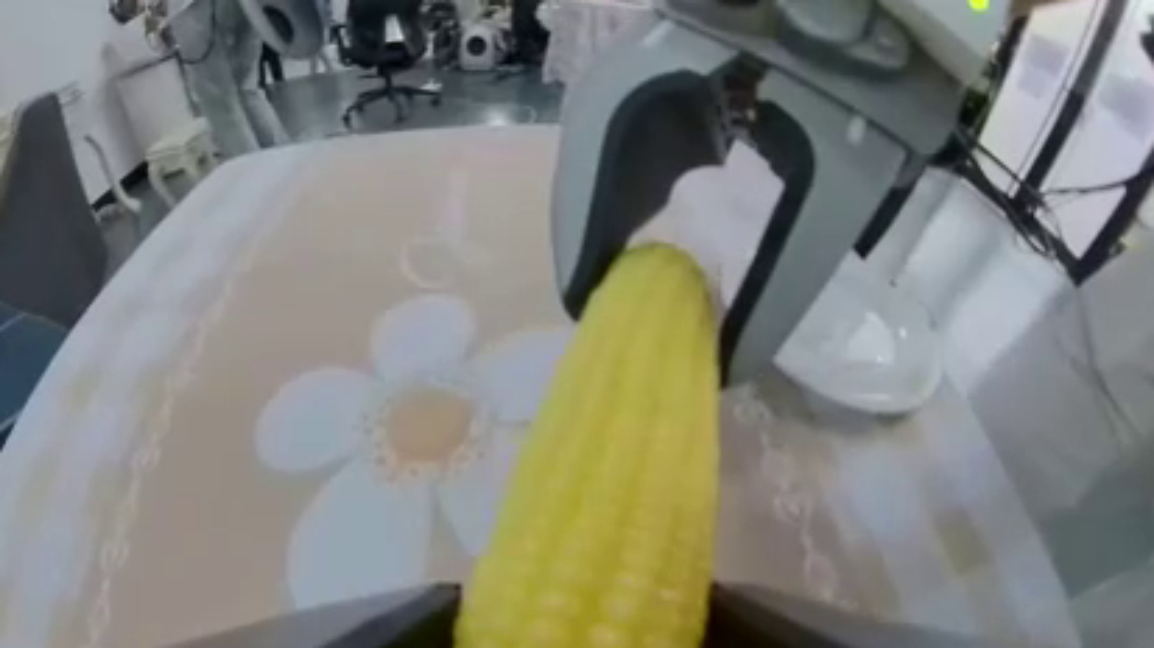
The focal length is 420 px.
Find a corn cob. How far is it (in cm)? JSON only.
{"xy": [607, 498], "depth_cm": 7.7}
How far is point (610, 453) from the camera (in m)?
0.084
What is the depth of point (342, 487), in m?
0.165
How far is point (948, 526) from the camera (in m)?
0.162
